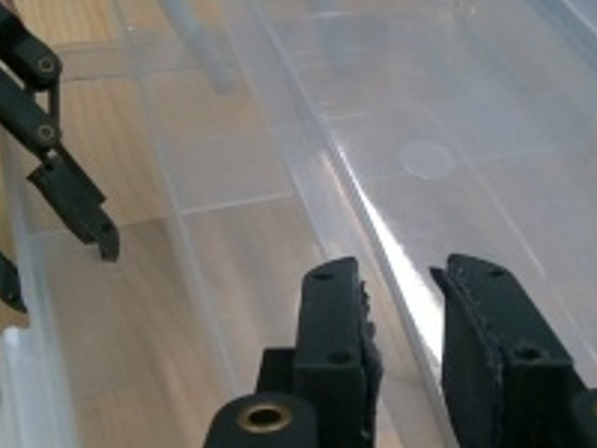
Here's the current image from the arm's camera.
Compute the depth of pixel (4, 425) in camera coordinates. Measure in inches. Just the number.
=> 7.9
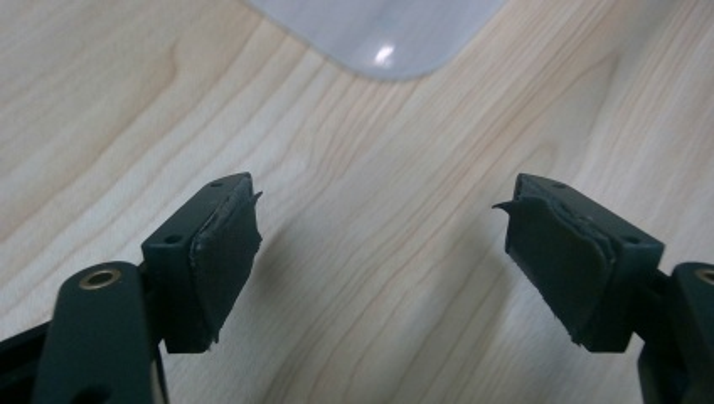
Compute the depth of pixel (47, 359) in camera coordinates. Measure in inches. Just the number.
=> 1.9
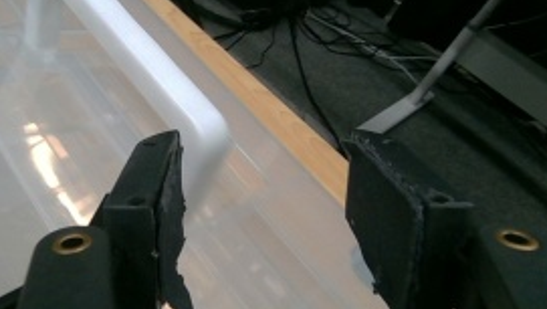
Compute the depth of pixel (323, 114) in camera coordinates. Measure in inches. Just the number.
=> 61.4
